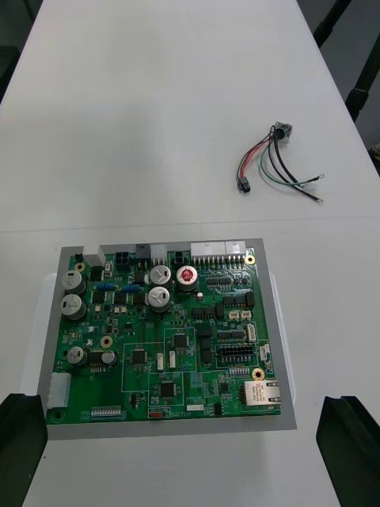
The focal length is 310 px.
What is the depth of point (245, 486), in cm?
31.4
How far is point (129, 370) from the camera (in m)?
0.245
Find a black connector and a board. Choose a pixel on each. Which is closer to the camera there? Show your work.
Black connector: at (243, 184), depth ≈ 50.6 cm
Board: at (189, 358), depth ≈ 24.8 cm
Depths: 24.8 < 50.6
Answer: board
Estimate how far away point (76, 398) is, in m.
0.235
